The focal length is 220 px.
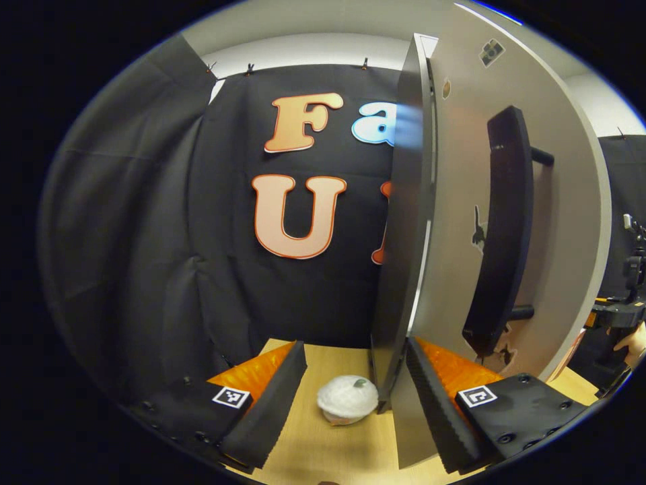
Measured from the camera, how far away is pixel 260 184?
2.362 feet

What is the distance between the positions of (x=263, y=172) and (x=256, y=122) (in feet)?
0.862

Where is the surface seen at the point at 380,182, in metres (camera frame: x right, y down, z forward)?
(0.187, -0.230, 0.673)

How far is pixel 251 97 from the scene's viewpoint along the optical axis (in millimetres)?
696

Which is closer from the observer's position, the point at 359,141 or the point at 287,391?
the point at 287,391

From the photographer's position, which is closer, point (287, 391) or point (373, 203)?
point (287, 391)

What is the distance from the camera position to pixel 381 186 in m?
0.674

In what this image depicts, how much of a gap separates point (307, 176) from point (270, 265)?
377mm

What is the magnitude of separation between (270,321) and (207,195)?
60.6cm

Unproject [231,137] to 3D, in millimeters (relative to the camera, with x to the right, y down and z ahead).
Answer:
(-386, -470, 711)

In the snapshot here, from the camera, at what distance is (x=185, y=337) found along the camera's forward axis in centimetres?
59.9

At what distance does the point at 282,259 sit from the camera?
75.4cm

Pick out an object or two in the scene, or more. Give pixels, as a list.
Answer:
- long black handle [500, 229]
- pale wooden table [342, 451]

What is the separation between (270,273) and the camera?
772mm

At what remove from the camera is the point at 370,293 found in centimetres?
73.6

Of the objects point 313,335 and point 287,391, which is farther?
point 313,335

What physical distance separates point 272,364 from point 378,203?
0.656 m

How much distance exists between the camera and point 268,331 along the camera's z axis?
2.699 feet
